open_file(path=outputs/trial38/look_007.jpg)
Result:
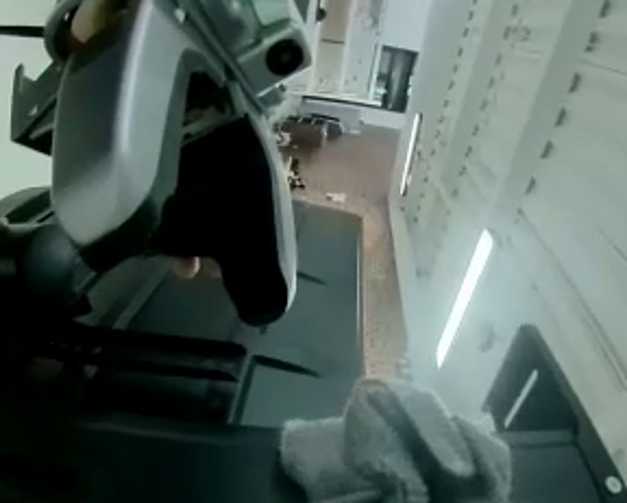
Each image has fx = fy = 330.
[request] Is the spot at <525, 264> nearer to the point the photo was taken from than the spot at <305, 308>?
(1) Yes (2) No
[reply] 2
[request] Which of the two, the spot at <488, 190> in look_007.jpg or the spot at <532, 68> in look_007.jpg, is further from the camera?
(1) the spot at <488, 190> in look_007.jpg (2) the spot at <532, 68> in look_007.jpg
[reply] 1
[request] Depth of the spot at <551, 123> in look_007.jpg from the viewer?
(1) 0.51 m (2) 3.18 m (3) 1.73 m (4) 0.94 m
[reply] 3
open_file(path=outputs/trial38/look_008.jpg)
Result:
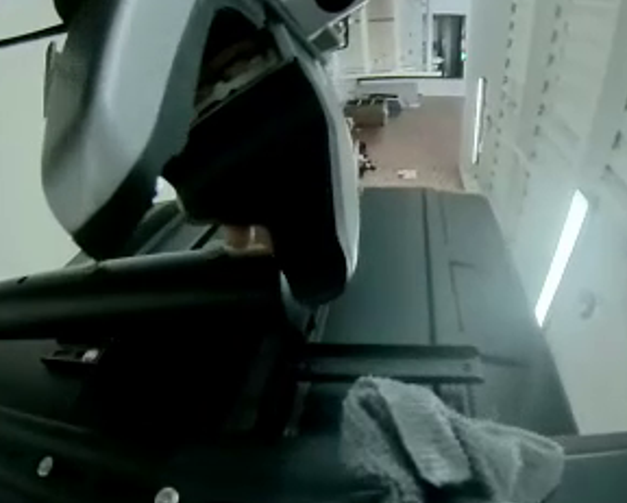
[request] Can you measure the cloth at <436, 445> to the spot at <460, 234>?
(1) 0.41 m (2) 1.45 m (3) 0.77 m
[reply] 1
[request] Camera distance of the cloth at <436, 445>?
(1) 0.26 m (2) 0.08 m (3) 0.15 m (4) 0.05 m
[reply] 2
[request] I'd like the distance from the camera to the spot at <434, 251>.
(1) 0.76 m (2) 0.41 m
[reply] 2
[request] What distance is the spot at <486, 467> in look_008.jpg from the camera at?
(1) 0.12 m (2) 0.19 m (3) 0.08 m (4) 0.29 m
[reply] 3
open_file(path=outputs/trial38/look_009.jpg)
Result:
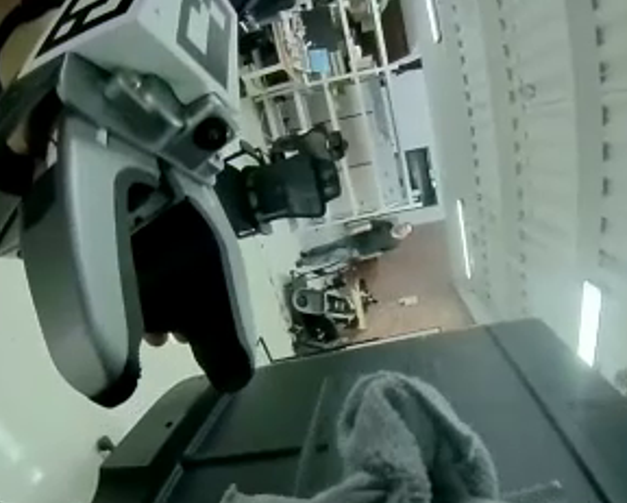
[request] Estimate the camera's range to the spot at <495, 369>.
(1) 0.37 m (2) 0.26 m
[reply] 1
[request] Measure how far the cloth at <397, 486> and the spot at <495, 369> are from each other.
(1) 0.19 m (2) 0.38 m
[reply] 2
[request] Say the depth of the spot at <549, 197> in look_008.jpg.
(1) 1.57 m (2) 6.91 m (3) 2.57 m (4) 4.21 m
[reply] 3
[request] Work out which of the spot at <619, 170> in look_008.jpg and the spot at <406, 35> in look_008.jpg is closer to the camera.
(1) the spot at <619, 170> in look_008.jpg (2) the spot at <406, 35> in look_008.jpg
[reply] 1
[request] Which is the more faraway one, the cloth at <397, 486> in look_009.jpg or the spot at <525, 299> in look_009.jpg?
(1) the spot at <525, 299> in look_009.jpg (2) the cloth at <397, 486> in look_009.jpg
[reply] 1
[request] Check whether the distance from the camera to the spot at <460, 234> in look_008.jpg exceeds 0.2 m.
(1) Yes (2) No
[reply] 1
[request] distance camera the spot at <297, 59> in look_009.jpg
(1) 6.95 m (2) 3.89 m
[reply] 2
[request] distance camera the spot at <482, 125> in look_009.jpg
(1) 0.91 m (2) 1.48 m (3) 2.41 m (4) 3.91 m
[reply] 4
